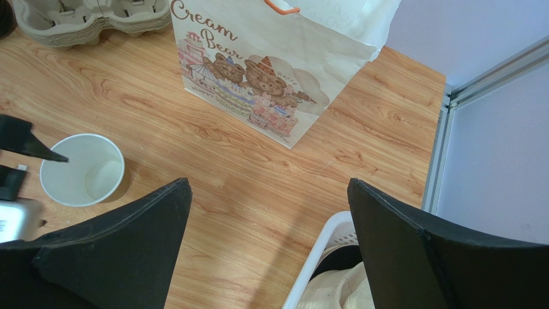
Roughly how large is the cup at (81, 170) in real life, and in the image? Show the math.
True size ~ 10.5 cm
Opposite edges: (40, 180), (123, 160)
Size in the image = sqrt((123 - 40)**2 + (180 - 160)**2) = 85 px
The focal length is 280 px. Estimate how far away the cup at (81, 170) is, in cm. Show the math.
Distance from the camera = focal length * true size / size in the image = 280 * 10.5 / 85 = 34.6 cm
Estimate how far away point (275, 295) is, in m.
0.415
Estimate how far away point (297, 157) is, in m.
0.481
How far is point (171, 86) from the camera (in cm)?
47.0
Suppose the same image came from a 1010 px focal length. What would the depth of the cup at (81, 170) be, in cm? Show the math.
Distance from the camera = focal length * true size / size in the image = 1010 * 10.5 / 85 = 124.8 cm
